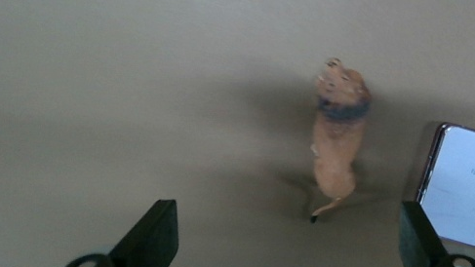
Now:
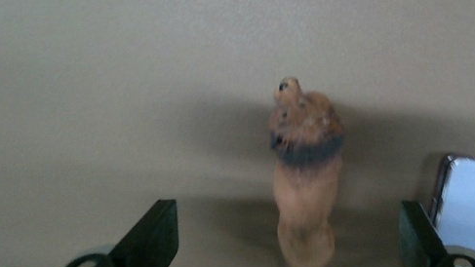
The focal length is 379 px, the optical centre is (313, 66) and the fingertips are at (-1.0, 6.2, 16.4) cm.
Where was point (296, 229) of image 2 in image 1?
[330, 168]
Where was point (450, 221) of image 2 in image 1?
[439, 174]
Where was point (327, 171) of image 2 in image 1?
[357, 126]
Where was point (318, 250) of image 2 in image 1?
[344, 185]
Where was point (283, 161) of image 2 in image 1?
[326, 117]
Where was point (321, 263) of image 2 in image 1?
[345, 195]
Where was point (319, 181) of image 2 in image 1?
[351, 134]
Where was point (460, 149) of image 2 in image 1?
[453, 120]
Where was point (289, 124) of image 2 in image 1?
[335, 91]
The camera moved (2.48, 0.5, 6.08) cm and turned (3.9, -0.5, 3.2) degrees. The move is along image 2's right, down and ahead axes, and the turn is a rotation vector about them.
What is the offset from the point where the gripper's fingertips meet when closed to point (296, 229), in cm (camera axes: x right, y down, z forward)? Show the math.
Same point in image 1: (330, 168)
Lens distortion: small
Corrected for the turn = (330, 168) rotated by (-3.9, 0.5, -3.2) degrees = (340, 195)
Parallax in x = 340 - 296 = 44 px
Pixels from centre = 340 - 313 = 27 px
Depth = (focal length * move right - pixels from centre * move ahead) / parallax = (379 * 2.48 - 27 * 6.08) / 44 = (939.92 - 164.16) / 44 = 775.76 / 44 = 17.6 cm
Right of the camera = (x - centre x) * depth / focal length = (296 - 313) * 17.6 / 379 = -0.8 cm
Down from the camera = (y - centre y) * depth / focal length = (229 - 66) * 17.6 / 379 = 7.6 cm
From the fingertips = (right, down, depth) - fingertips = (-0.8, 7.6, 17.6) - (-1.0, 6.2, 16.4) = (0.2, 1.4, 1.2) cm
Between the fingers? maybe
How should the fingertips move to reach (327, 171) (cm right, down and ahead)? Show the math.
Same point in image 1: (357, 126)
Lens distortion: small
Corrected for the turn = (357, 126) rotated by (-3.9, 0.5, -3.2) degrees = (365, 150)
Parallax in x = 365 - 327 = 38 px
Pixels from centre = 365 - 313 = 52 px
Depth = (focal length * move right - pixels from centre * move ahead) / parallax = (379 * 2.48 - 52 * 6.08) / 38 = (939.92 - 316.16) / 38 = 623.76 / 38 = 16.4 cm
Right of the camera = (x - centre x) * depth / focal length = (327 - 313) * 16.4 / 379 = 0.6 cm
Down from the camera = (y - centre y) * depth / focal length = (171 - 66) * 16.4 / 379 = 4.5 cm
From the fingertips = (right, down, depth) - fingertips = (0.6, 4.5, 16.4) - (-1.0, 6.2, 16.4) = (1.6, -1.7, 0.0) cm
Between the fingers? maybe
